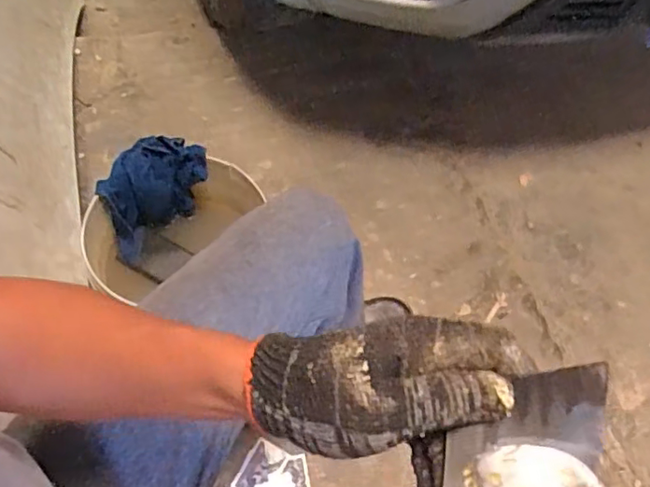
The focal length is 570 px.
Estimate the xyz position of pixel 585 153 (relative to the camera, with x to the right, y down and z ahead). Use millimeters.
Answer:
(575, -199, 1259)

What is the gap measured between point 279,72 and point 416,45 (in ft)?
0.97

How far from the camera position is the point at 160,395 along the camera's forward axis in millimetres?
322

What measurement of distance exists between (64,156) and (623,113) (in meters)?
1.32

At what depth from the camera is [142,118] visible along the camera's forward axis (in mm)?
1069

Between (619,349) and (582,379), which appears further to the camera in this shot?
(619,349)

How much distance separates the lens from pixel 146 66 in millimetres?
1103

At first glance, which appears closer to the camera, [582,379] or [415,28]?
[582,379]

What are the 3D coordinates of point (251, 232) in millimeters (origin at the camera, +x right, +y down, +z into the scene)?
(-65, -10, 503)

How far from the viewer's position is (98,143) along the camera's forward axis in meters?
1.02

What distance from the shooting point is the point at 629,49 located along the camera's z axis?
1.34m

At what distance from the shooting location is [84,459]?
1.466 ft

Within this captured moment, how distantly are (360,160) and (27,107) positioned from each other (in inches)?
24.04

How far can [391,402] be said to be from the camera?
25.6cm

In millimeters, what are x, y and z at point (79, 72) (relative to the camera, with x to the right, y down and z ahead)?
(-451, -315, 1046)

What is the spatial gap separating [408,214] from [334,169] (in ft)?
0.57

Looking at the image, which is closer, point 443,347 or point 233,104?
point 443,347

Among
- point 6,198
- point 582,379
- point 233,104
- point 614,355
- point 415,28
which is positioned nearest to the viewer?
point 582,379

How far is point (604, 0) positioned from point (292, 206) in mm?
624

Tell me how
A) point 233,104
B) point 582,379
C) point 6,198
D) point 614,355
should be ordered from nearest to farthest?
point 582,379, point 6,198, point 614,355, point 233,104

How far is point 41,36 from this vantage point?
0.94 meters

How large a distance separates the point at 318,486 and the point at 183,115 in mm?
716

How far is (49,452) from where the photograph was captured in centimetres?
44.2
